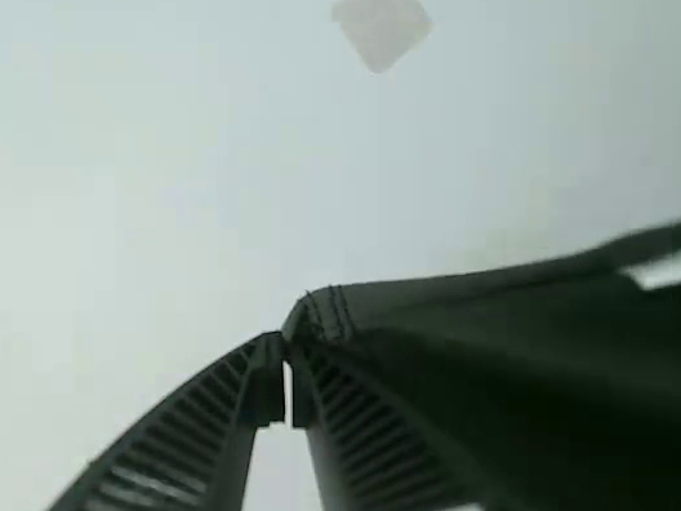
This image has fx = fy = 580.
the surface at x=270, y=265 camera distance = 0.453 metres
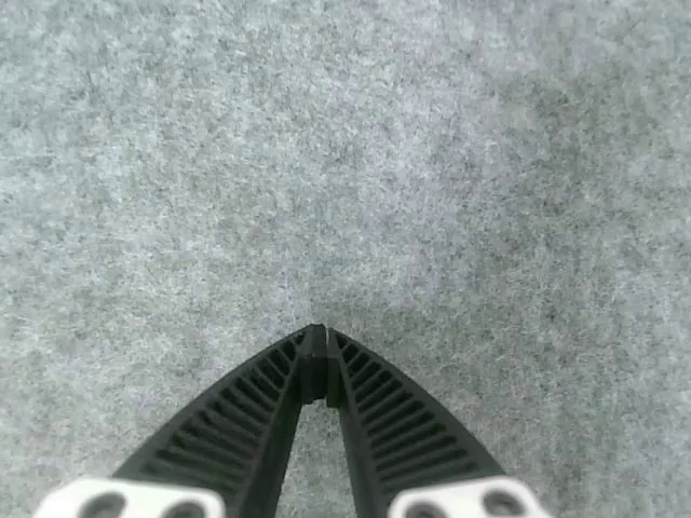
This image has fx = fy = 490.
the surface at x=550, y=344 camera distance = 0.142 metres
